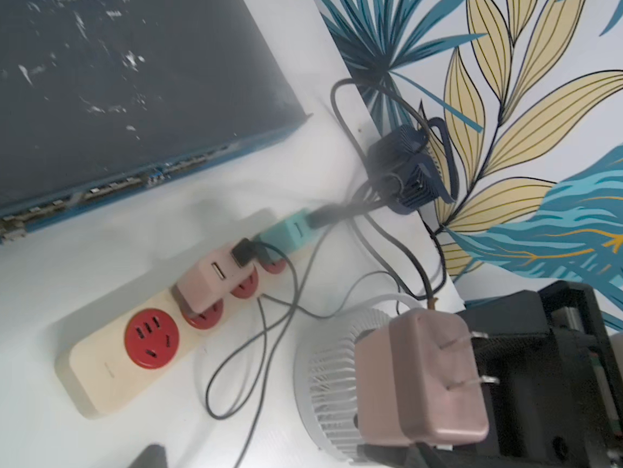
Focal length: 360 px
### Of the two objects the teal adapter near column 289, row 229 and the end socket, which is at the smaller distance from the gripper's fingertips?
the end socket

### To place the teal adapter near column 289, row 229 at the strip, which direction across the image would it travel, left or right?
left

### Should the gripper translate right or left in the image frame to decrease separation from the pink adapter near column 210, row 286?
left

### Judging by the image, which way, down or up, should the teal adapter near column 289, row 229 go to reach the strip?
down

### Considering only the image's vertical axis, to reach the pink adapter near column 210, row 286, which way does the strip need to move?
up

